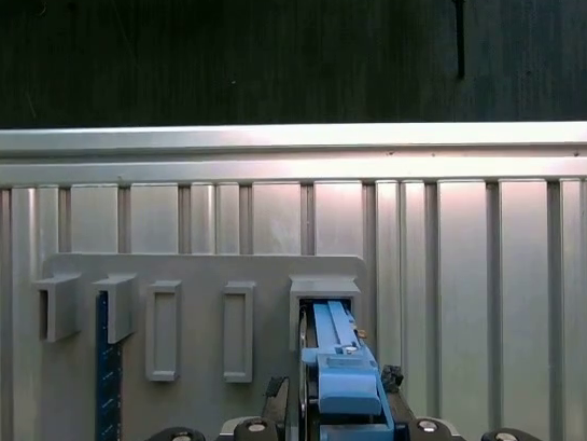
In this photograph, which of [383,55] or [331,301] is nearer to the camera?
[331,301]

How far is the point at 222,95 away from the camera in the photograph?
1098mm

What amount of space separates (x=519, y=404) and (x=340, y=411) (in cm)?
21.6

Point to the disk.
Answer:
(334,330)

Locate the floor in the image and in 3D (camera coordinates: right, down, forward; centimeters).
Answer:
(229,38), at (-16.5, -47.2, 110.0)

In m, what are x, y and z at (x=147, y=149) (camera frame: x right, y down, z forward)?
(-0.094, -0.046, 0.277)

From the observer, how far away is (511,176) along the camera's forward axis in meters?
0.27

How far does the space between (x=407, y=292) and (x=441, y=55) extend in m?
0.99

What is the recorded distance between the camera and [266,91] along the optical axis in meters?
1.09

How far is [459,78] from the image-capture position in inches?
42.62

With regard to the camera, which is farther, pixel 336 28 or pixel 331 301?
pixel 336 28

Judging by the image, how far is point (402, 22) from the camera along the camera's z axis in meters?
1.09

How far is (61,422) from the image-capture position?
0.906 feet

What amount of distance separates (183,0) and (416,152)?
3.447 ft

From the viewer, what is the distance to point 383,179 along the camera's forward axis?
273 millimetres

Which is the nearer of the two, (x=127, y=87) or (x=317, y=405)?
(x=317, y=405)

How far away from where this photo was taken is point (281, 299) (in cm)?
26.6

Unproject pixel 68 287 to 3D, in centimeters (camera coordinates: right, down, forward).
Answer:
(-13.7, 4.1, 26.3)
